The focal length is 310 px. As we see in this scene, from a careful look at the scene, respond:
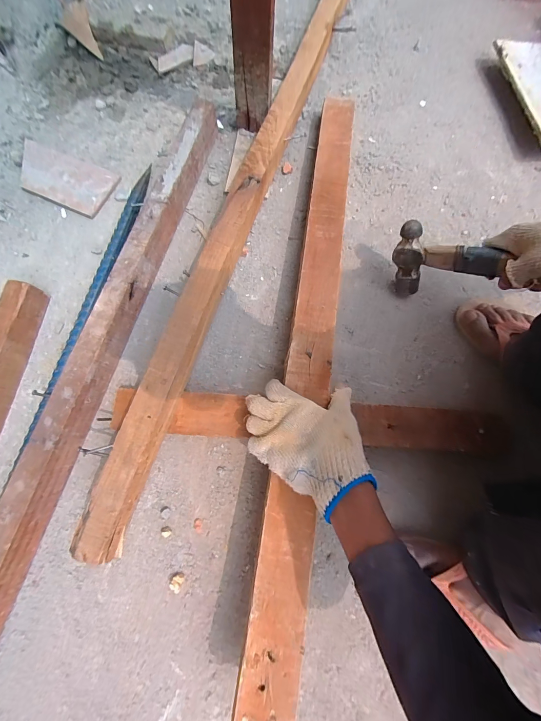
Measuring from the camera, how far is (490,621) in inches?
15.03

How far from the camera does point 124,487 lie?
341 mm

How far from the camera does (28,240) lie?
492 millimetres

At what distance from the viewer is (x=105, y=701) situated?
38.9 centimetres

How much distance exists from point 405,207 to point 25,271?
652 mm

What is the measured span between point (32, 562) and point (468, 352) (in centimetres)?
66.0

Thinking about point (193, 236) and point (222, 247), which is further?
point (193, 236)

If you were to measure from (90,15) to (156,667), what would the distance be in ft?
3.54

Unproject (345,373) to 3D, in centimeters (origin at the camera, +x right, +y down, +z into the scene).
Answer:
(10.9, 1.5, 47.6)

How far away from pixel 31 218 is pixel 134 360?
0.32 m

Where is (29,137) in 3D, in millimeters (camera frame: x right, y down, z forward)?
(-446, -413, 521)

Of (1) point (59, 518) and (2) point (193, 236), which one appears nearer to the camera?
(1) point (59, 518)

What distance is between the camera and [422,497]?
442 millimetres

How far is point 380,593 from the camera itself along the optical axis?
0.26m

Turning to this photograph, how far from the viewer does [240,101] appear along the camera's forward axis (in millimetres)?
496

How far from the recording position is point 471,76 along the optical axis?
623 millimetres

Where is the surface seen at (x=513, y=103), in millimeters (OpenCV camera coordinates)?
(475, -508, 601)

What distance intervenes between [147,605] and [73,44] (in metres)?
0.97

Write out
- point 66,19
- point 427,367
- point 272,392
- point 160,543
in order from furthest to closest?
point 66,19 → point 427,367 → point 160,543 → point 272,392

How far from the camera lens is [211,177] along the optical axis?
0.53 m

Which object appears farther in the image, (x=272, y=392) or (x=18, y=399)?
(x=18, y=399)

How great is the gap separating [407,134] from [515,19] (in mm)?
446

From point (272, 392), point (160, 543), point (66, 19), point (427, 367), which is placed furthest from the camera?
point (66, 19)
